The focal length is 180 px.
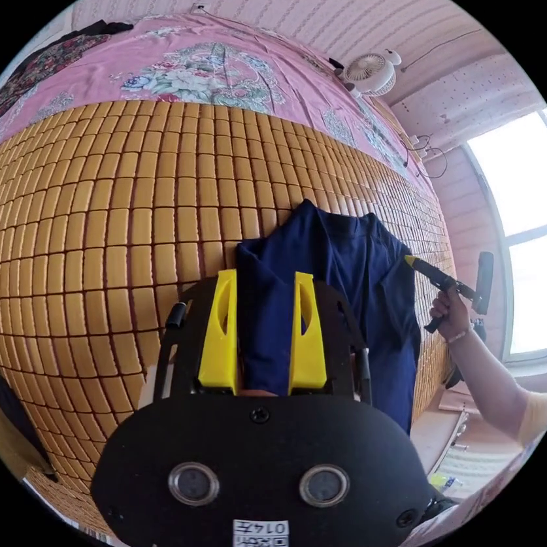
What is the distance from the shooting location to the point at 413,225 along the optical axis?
19.61 inches

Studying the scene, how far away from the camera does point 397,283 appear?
1.157 ft

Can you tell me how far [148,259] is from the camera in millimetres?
161

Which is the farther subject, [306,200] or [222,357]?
[306,200]

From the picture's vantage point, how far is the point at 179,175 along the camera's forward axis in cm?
18.8

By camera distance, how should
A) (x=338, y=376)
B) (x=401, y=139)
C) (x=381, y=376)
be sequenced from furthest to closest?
(x=401, y=139) > (x=381, y=376) > (x=338, y=376)

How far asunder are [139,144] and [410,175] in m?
0.981

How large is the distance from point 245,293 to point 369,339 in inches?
9.93

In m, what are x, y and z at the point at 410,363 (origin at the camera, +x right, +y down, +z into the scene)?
(0.347, 0.227, 0.360)

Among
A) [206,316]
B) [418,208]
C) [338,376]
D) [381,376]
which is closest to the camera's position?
[338,376]

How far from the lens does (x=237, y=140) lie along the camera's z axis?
0.771 feet

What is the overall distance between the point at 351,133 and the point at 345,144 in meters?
0.101

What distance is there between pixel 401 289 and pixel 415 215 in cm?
38.1

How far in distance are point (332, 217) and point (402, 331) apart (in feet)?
0.999

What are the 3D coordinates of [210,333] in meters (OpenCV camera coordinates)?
(-0.028, 0.027, 0.076)

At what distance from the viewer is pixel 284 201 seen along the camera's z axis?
0.828 feet

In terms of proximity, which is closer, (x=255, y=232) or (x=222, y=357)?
(x=222, y=357)

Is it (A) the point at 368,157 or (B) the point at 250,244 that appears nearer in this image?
(B) the point at 250,244

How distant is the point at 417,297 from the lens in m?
0.436

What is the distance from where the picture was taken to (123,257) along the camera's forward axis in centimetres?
14.8

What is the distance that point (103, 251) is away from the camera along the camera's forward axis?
0.137 meters

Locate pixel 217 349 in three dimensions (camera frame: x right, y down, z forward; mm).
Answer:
(-23, 31, 70)

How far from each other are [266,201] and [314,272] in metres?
0.116
